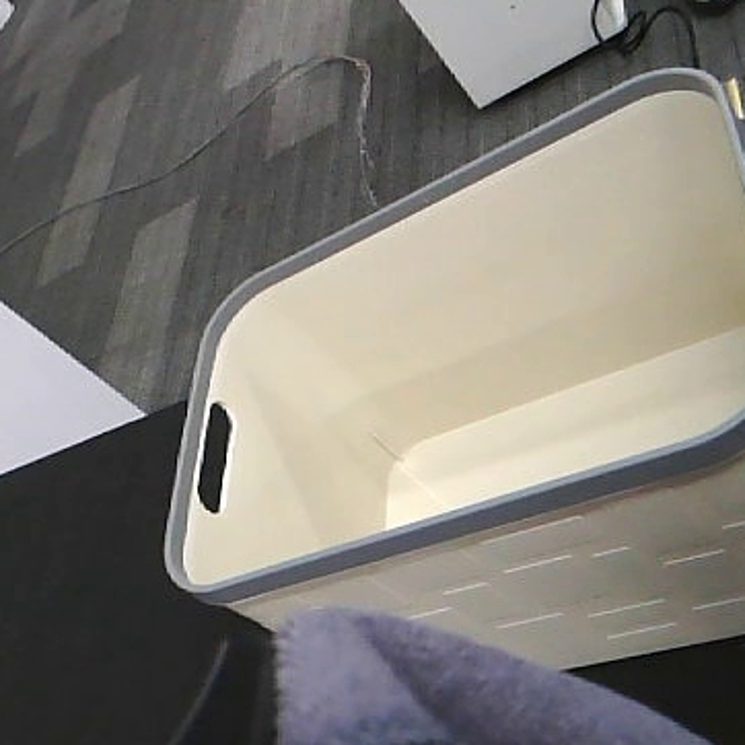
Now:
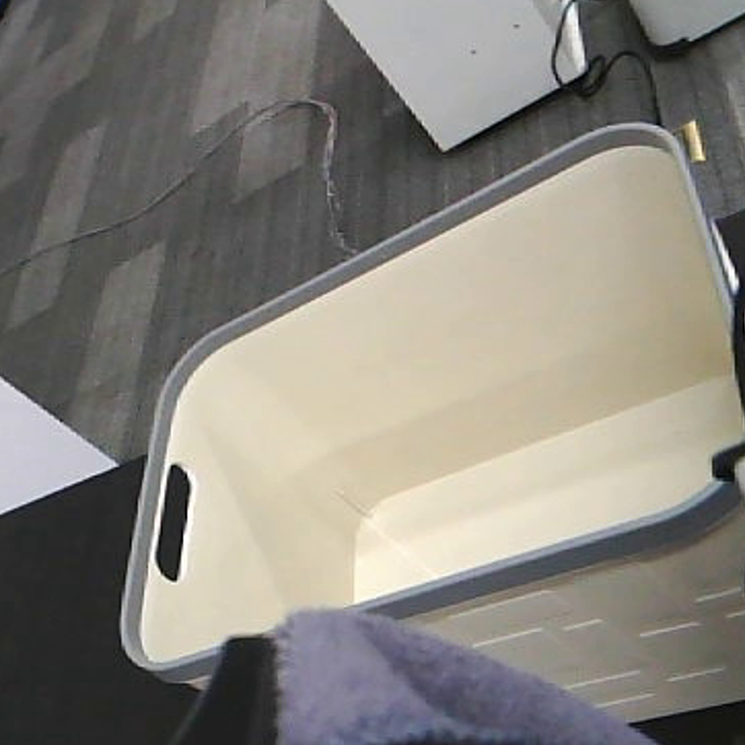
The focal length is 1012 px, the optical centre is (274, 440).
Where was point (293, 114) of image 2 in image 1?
[326, 70]
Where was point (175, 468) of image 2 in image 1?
[216, 406]
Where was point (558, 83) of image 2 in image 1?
[598, 39]
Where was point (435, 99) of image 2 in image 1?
[472, 55]
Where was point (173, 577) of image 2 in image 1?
[215, 509]
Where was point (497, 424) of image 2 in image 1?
[530, 370]
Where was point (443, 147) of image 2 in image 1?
[478, 103]
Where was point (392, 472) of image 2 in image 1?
[425, 416]
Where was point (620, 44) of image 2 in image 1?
[662, 0]
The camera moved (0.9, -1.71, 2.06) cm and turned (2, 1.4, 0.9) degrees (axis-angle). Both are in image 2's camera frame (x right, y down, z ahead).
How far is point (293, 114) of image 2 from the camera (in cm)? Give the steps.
Match in image 1: (326, 70)
Lens distortion: small
With the camera's turn undone = (326, 70) rotated by (-2, -1.4, -0.9) degrees = (295, 109)
Shift in y = 109 − 114 = -5 px, too small to triangulate
Depth by eye ≈ 282.8 cm
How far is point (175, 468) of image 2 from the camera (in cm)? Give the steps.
Match in image 1: (216, 406)
Lens distortion: small
With the camera's turn undone = (216, 406) rotated by (-2, -1.4, -0.9) degrees = (191, 442)
Shift in y = 442 − 468 = -26 px
Pixels from centre = 442 − 440 = 2 px
Depth = (focal length × move down − pixels from centre × move ahead) / shift = (1012 × (-1.71) − 2 × 2.06) / (-26) = (-1730.52 − 4.12) / (-26) = -1734.64 / (-26) = 66.7 cm
